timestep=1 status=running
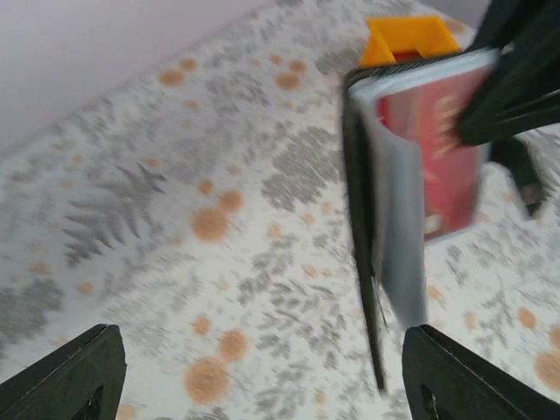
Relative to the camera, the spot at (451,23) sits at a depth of 29 inches.
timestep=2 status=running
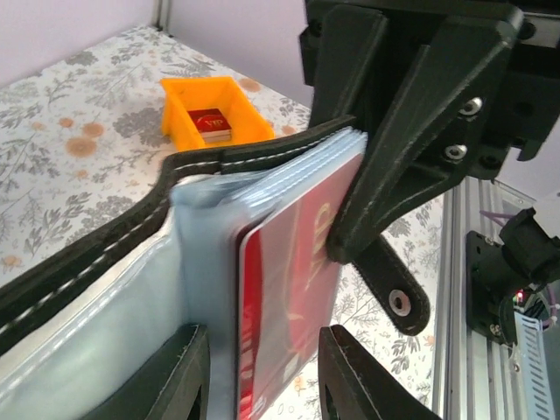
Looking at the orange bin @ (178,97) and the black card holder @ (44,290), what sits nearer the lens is the black card holder.
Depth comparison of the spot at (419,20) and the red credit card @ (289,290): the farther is the spot at (419,20).
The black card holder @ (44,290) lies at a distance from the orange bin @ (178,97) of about 22 inches.
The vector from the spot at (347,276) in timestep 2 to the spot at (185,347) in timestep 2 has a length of 18 inches.
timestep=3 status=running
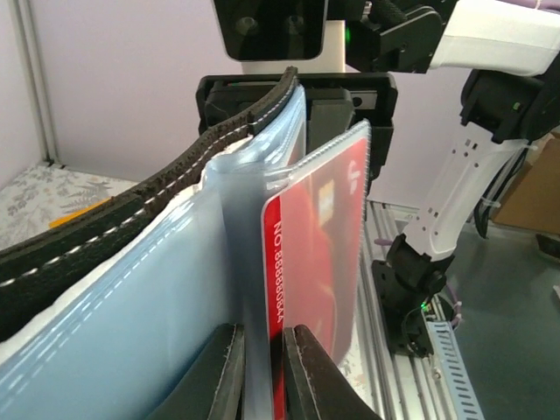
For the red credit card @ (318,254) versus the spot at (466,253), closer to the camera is the red credit card @ (318,254).
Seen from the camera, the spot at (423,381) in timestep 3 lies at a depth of 22 inches.
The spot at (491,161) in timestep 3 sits 18 inches from the camera.
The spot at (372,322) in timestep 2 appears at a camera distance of 19 inches.
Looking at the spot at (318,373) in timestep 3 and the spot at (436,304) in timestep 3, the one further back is the spot at (436,304) in timestep 3.
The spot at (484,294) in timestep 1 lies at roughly 18 inches from the camera.
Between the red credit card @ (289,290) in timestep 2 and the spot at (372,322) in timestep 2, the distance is 17 inches.
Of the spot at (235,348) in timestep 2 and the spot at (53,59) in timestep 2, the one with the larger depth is the spot at (53,59) in timestep 2.
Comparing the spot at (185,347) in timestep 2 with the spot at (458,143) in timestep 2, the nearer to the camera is the spot at (185,347) in timestep 2.
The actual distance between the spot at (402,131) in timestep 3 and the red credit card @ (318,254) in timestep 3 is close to 30 inches.
